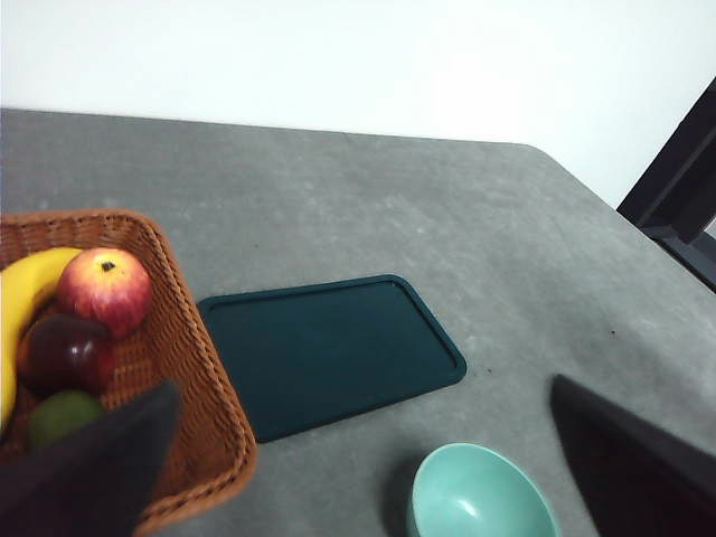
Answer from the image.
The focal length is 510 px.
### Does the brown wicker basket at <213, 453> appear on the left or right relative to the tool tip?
Left.

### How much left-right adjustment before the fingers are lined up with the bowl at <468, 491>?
Right 8.7 centimetres.

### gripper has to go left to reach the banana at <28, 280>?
Yes.

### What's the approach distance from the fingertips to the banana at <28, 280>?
27.0 centimetres.

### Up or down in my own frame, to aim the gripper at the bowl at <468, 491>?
Down.

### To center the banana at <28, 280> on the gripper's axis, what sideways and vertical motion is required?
Left 26.8 centimetres, down 7.9 centimetres.

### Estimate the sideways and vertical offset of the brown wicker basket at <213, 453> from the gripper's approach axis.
Left 11.1 centimetres, down 18.1 centimetres.

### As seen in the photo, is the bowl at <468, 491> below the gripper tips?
Yes.

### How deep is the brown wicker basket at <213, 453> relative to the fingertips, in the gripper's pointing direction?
19.1 centimetres.

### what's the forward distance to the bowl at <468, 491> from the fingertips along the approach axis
23.9 centimetres.

